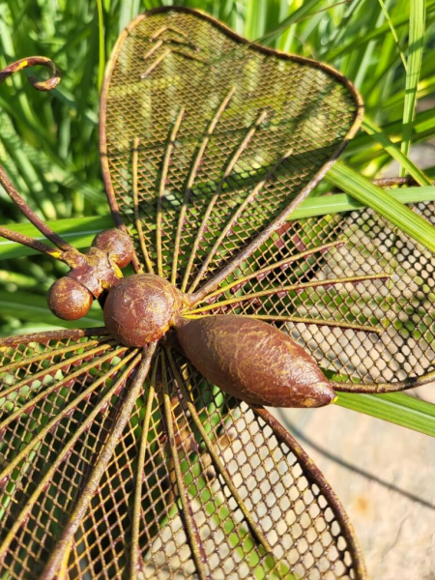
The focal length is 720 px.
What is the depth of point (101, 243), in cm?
34.3
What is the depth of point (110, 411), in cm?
33.6
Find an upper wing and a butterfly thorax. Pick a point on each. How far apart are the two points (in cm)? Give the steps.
Upper wing: pixel (213, 138), depth: about 41.0 cm
Butterfly thorax: pixel (141, 309), depth: about 32.4 cm
Offset across the image: about 10.0 cm
Depth offset = 41.0 - 32.4 = 8.6 cm
Straight-line distance = sqrt(offset across the image^2 + depth offset^2) = sqrt(10.0^2 + 8.6^2) = 13.2 cm
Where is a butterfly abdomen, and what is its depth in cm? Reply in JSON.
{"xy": [254, 362], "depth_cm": 31.0}
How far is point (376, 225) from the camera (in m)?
0.415
